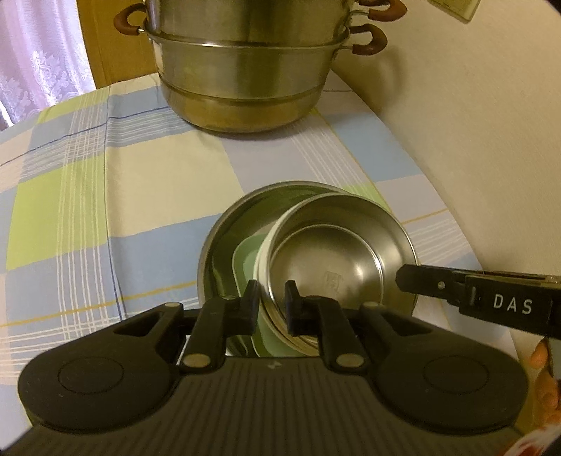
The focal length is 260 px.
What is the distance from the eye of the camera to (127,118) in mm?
352

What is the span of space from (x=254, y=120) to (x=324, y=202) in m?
0.187

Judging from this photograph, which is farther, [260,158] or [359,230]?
[260,158]

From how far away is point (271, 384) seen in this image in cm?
5.2

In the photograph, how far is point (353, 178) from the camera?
1.150 ft

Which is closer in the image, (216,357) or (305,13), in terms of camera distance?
(216,357)

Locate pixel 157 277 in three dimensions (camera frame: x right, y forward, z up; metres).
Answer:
(-0.119, 0.247, -0.056)

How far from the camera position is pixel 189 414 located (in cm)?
4.1

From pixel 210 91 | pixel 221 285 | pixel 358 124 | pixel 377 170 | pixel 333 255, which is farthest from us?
pixel 358 124

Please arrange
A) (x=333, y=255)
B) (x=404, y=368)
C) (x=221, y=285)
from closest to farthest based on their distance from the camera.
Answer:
(x=404, y=368)
(x=333, y=255)
(x=221, y=285)

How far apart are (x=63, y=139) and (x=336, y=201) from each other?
0.436m

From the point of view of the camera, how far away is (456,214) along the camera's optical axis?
350 mm

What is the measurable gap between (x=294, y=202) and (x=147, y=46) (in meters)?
0.414

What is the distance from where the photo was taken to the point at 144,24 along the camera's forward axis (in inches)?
9.27

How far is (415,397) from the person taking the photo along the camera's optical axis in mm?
42

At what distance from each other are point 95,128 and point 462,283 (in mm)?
486

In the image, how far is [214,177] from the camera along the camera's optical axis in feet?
1.042

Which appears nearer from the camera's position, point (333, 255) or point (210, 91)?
point (333, 255)

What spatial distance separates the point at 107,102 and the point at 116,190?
222 millimetres

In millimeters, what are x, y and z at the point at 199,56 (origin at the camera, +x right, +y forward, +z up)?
(-82, 237, 182)

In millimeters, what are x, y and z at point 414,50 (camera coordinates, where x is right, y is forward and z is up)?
(232, 317, 285)

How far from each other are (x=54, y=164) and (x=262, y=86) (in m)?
0.333

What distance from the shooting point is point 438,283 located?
127 millimetres
